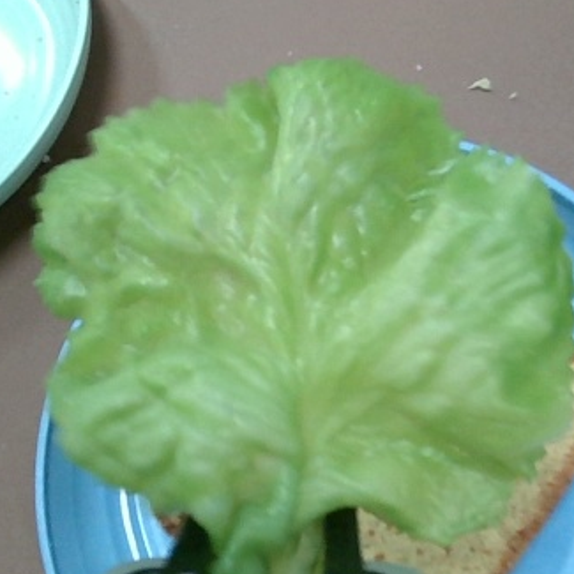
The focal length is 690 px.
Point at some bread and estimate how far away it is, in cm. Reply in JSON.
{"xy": [530, 507], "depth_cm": 19.4}
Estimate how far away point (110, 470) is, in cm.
12.2
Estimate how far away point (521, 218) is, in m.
0.13
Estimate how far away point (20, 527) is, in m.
0.24
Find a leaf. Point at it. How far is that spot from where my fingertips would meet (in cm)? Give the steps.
Where the fingertips would meet: pixel (277, 537), depth ~ 16.4 cm
Leaf: pixel (301, 304), depth ~ 13.0 cm
Ahead = object depth - fingertip depth = 13.0 - 16.4 = -3.4 cm
Right of the fingertips ~ 0.7 cm
Down from the fingertips ~ -5.7 cm
Distance = sqrt(ahead**2 + right**2 + down**2) = sqrt((-3.4)**2 + 0.7**2 + (-5.7)**2) = 6.7 cm
